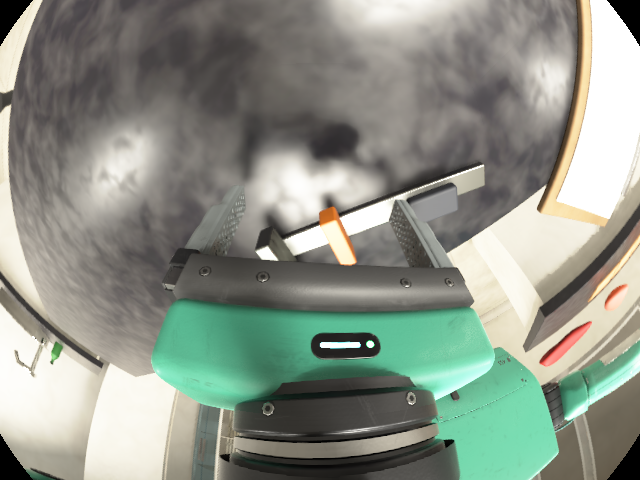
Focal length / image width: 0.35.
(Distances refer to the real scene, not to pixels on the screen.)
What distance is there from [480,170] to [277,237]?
0.632 feet

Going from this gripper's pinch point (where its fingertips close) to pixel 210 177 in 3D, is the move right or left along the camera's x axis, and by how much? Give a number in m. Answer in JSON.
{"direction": "left", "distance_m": 0.092}

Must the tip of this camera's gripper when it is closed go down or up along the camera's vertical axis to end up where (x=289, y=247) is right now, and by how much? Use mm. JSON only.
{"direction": "down", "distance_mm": 34}

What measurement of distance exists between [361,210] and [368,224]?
1.6 cm

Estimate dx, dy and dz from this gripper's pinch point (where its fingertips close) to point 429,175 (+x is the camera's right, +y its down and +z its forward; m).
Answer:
(0.094, -0.028, 0.011)

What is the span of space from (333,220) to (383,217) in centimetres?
5.2

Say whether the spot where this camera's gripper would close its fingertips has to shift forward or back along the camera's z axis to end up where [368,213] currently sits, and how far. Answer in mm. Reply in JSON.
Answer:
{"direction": "forward", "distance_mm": 25}

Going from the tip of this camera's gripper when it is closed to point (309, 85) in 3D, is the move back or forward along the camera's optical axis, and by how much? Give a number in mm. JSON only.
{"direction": "back", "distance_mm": 34}

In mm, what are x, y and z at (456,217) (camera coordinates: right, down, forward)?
(140, -23, 201)

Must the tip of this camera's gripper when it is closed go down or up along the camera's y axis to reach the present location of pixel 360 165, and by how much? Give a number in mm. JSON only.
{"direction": "up", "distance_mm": 31}

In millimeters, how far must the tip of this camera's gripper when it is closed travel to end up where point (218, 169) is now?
88

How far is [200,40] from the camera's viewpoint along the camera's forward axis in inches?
3.85

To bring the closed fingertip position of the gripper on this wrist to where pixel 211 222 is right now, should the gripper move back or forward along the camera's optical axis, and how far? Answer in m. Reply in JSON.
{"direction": "back", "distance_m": 0.051}

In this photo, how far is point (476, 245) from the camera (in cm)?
132.7

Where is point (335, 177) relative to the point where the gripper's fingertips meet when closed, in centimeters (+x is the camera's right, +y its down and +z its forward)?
(1.2, -2.2, 1.2)

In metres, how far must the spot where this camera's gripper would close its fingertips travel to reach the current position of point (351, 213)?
0.036

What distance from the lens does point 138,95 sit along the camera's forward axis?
4.46 inches

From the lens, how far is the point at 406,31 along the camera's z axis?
100 mm

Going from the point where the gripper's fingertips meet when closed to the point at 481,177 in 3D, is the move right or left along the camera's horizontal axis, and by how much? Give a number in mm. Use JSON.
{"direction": "right", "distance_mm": 147}

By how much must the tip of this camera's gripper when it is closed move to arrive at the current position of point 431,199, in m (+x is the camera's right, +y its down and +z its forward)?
(0.086, -0.004, -0.004)
